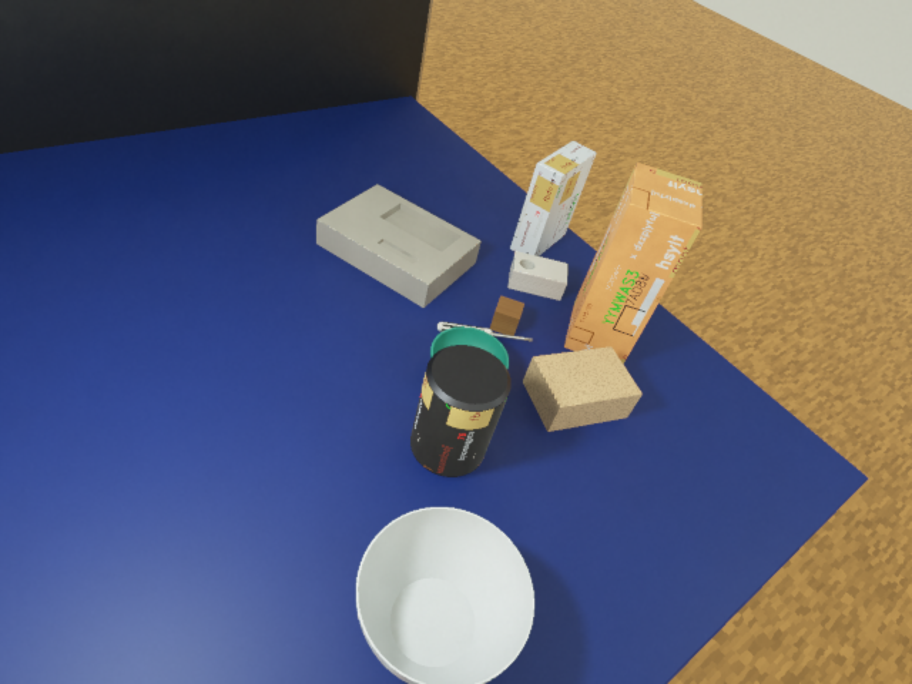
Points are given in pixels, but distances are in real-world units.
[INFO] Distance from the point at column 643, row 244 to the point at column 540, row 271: 0.18 meters
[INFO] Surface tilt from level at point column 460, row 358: 0 degrees
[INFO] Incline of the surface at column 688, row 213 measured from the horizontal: 0 degrees
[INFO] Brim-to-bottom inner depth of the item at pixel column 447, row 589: 0.06 meters
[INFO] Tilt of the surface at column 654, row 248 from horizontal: 90 degrees
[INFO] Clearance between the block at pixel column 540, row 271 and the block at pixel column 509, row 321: 0.05 meters
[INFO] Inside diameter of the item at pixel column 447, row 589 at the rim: 0.13 meters
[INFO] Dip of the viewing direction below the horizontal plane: 45 degrees
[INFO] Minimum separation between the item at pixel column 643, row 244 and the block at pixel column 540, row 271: 0.02 meters
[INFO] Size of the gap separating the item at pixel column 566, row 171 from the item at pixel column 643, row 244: 0.09 meters
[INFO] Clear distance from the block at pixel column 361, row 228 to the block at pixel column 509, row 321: 0.07 meters
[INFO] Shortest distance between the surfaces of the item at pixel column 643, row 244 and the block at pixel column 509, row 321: 0.06 meters
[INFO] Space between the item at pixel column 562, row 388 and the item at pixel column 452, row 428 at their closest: 0.07 meters
